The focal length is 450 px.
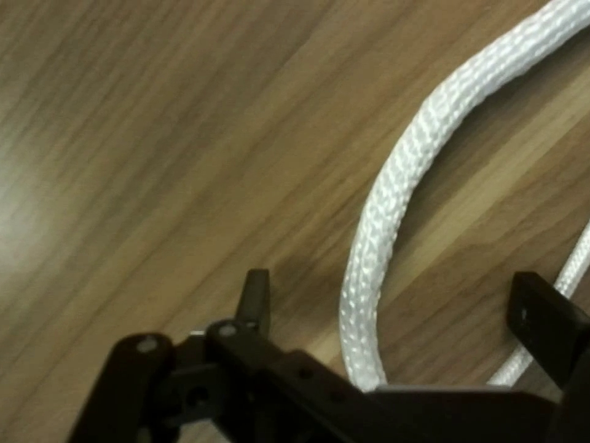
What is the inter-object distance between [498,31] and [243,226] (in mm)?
111

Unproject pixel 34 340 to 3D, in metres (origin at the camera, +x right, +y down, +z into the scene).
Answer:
(-0.102, 0.047, 0.179)

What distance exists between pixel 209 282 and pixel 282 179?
0.158 ft

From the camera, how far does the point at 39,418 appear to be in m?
0.184

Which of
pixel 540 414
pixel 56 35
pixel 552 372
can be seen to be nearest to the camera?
pixel 540 414

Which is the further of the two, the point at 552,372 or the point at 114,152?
the point at 114,152

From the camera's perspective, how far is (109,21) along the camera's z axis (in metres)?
0.158

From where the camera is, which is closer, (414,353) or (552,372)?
(552,372)

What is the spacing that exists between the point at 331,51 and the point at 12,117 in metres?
0.116

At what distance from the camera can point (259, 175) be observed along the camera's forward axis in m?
0.164

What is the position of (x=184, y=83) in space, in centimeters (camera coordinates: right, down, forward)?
(-3.9, -4.8, 16.0)

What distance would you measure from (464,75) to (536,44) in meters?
0.025

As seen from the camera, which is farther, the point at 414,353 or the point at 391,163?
the point at 414,353

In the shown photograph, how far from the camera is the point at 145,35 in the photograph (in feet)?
0.518

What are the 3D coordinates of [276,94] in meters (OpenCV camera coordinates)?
(-0.006, -0.045, 0.159)

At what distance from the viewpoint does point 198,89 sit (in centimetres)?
16.0

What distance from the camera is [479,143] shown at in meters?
0.158

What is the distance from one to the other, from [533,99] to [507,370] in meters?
0.100

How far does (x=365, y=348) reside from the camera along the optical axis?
6.27 inches

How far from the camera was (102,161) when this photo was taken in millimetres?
166

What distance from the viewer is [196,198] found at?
166mm

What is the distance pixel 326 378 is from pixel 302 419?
1.0cm

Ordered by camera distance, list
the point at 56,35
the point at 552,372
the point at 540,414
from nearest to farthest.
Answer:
the point at 540,414 → the point at 552,372 → the point at 56,35
